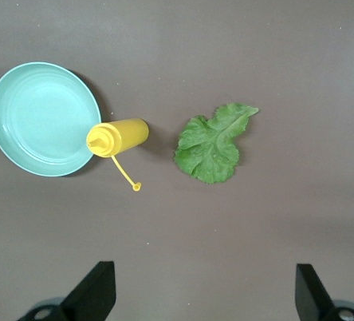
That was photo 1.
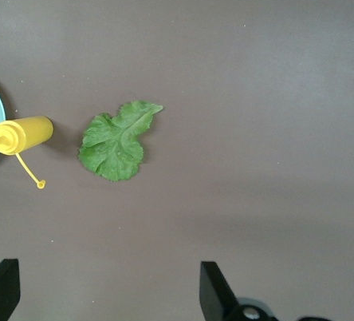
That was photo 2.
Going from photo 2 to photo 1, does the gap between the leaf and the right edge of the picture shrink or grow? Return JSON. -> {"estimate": "shrink"}
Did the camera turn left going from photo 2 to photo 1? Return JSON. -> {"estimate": "yes"}
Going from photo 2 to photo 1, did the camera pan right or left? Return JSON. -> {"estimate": "left"}
